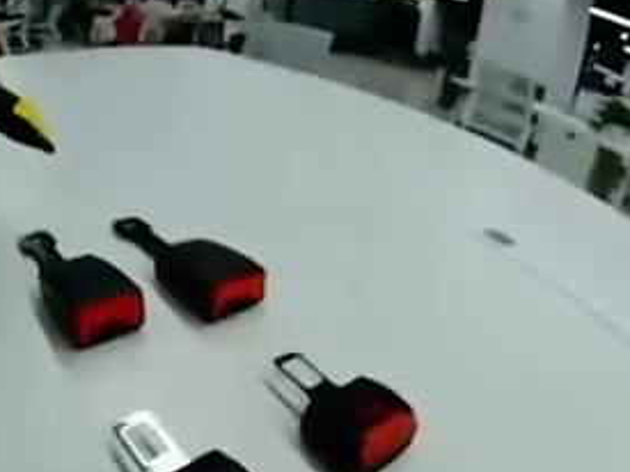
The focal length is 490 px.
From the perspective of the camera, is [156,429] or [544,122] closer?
[156,429]

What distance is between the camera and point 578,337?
1.360ft

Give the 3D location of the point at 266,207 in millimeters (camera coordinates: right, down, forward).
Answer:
(-50, -30, 507)

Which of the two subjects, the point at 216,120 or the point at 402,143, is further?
the point at 402,143

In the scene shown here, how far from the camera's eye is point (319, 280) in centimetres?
39.8

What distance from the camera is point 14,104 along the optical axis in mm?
283

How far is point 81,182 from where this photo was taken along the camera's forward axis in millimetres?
486

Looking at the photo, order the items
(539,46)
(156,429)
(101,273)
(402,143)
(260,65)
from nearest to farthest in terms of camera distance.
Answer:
(156,429)
(101,273)
(402,143)
(260,65)
(539,46)

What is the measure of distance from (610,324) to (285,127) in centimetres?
58.4

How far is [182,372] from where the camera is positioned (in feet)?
0.89

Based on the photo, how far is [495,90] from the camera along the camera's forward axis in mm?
2689

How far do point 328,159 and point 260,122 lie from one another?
17.9cm

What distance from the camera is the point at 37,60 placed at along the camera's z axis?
1.21 metres

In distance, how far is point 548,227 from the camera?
0.67 meters

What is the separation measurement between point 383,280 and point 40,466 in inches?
12.16

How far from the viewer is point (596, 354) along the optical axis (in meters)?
0.40

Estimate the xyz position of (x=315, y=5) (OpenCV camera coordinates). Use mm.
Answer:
(129, -3005, 5883)

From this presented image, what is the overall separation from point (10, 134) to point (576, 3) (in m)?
5.87

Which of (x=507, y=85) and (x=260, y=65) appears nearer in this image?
(x=260, y=65)

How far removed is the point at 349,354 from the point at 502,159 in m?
0.81

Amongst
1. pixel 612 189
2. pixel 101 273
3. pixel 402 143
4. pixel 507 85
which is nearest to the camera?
pixel 101 273

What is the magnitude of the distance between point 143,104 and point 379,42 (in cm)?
557.0

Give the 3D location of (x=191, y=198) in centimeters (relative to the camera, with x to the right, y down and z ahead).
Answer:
(-12.6, -4.0, 49.1)
